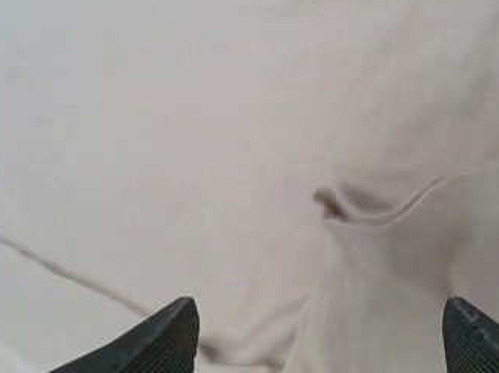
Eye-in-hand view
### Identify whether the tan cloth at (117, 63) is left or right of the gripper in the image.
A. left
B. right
A

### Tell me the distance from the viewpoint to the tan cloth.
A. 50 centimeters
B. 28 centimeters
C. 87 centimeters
B

